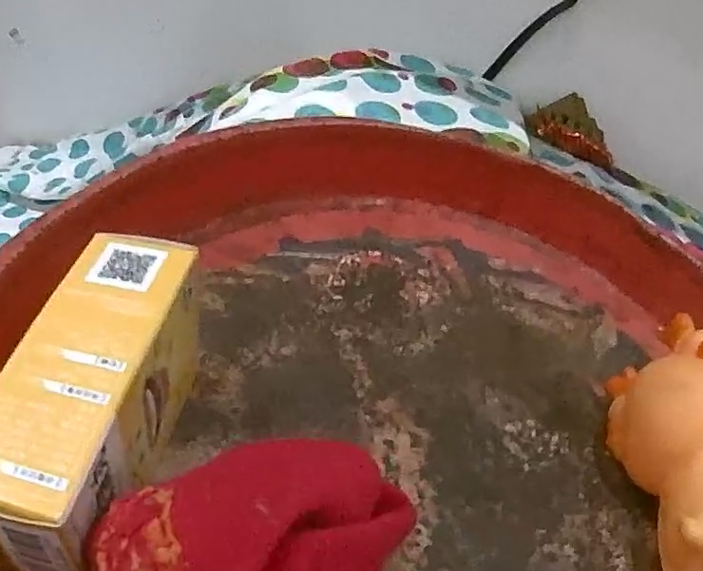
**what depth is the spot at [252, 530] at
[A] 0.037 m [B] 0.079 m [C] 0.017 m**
B

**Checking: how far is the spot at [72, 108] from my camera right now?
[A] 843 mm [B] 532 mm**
B

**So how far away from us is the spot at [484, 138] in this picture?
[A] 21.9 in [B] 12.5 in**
B

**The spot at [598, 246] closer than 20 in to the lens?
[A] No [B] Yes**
B

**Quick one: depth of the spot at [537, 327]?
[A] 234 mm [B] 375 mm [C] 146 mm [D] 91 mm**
A

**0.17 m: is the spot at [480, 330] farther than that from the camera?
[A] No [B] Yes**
B

